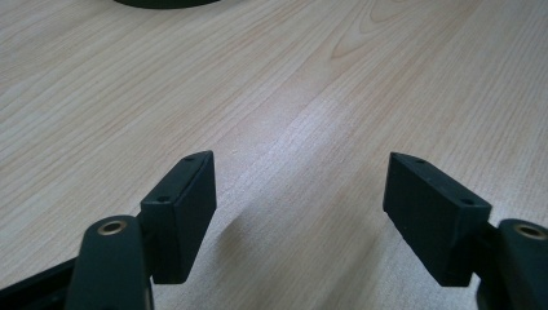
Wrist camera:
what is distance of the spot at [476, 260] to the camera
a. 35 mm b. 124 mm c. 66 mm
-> c
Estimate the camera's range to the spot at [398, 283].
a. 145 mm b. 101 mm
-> b
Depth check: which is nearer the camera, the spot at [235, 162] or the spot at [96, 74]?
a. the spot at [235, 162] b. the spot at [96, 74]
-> a
